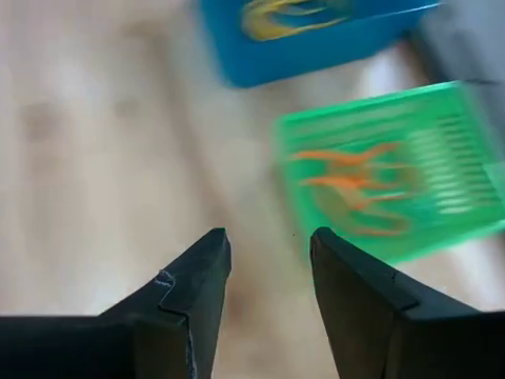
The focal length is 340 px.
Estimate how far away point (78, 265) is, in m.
0.237
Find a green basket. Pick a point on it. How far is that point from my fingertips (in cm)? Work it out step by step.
Where the fingertips would meet: pixel (275, 244), depth ~ 10.9 cm
Green basket: pixel (402, 173), depth ~ 28.6 cm
Forward = object depth - fingertip depth = 28.6 - 10.9 = 17.7 cm
Right of the fingertips ~ 12.4 cm
Down from the fingertips ~ -2.9 cm
Straight-line distance = sqrt(forward**2 + right**2 + down**2) = sqrt(17.7**2 + 12.4**2 + (-2.9)**2) = 21.8 cm
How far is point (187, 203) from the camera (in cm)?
26.1
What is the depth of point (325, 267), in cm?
9.1
